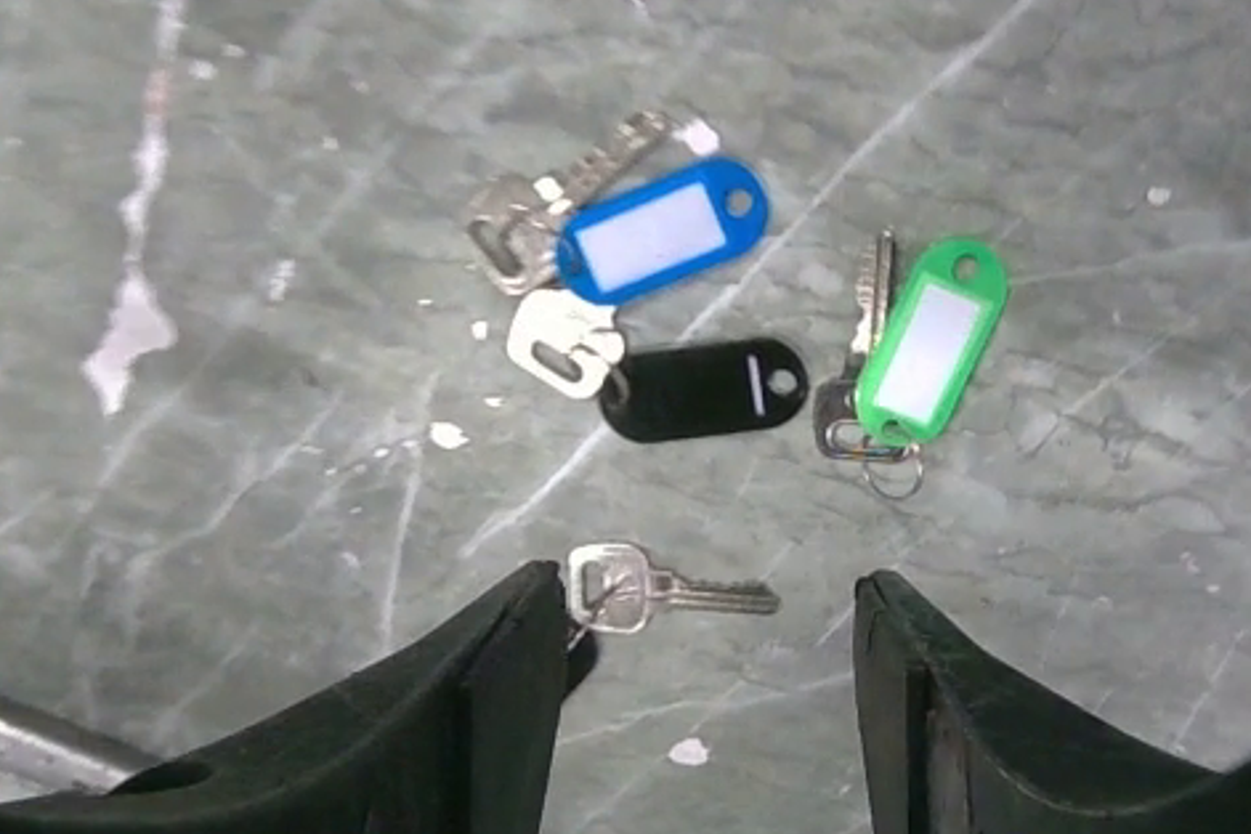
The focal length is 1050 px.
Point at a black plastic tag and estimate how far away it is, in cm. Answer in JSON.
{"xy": [721, 389], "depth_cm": 24.1}
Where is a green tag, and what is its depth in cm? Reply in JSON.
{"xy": [952, 298], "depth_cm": 22.8}
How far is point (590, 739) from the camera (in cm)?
28.6
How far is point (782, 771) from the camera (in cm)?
28.3
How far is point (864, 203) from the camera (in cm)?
22.6
